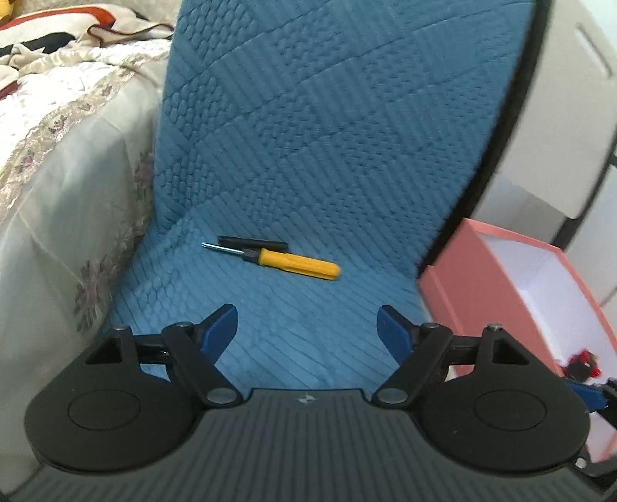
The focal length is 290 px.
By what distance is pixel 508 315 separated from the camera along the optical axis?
0.851 feet

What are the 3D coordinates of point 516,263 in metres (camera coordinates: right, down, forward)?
(0.331, 0.028, 0.375)

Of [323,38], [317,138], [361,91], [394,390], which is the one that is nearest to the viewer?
[394,390]

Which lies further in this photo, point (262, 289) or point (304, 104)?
point (262, 289)

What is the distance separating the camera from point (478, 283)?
31.3cm

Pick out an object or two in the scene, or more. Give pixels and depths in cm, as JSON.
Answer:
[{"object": "blue chair cover", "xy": [309, 155], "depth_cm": 28.8}, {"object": "thin black stick", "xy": [253, 242], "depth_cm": 32.5}]

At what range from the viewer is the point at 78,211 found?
5.60 inches

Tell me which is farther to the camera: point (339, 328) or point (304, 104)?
point (339, 328)

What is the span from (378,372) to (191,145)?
0.30 metres

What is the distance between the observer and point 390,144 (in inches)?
11.12

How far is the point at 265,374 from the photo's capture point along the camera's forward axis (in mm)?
230

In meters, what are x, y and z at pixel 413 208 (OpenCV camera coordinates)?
(0.124, -0.045, 0.327)

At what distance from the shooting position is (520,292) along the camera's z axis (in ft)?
1.41

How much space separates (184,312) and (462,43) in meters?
0.38

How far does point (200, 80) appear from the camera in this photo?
229 mm

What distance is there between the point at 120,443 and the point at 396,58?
313 millimetres

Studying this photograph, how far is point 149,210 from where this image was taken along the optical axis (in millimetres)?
259

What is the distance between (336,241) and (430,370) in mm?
284
